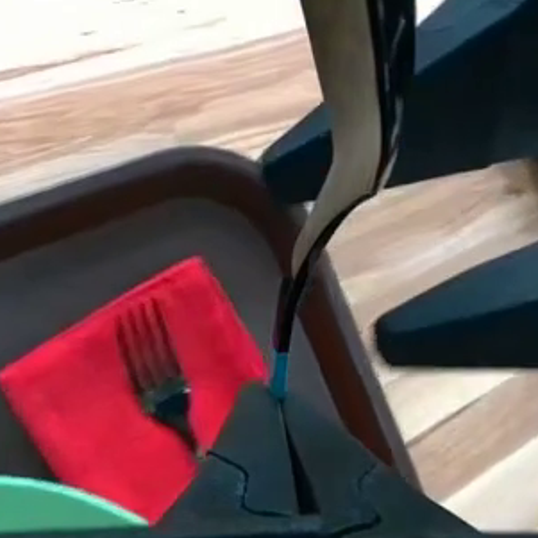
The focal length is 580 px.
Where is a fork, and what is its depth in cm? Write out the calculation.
Location: (159, 386)
Edge pixels: (131, 307), (179, 438)
Apparent size = sqrt((179 - 131)^2 + (438 - 307)^2) = 140 px
Actual size: about 6.9 cm
Distance = focal length * actual size / apparent size = 580 * 6.9 / 140 = 28.6 cm
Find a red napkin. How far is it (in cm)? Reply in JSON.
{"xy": [117, 454], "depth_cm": 27.9}
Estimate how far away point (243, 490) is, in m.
0.067
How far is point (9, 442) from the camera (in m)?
0.266
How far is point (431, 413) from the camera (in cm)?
35.2
